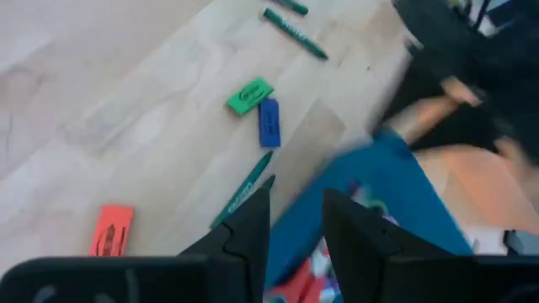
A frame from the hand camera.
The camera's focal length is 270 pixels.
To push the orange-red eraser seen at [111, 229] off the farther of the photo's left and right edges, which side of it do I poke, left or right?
Left.
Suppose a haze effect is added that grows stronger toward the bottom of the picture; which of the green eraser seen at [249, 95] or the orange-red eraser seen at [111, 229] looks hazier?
The orange-red eraser.
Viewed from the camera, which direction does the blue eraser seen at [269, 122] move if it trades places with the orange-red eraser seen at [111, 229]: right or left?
Left.
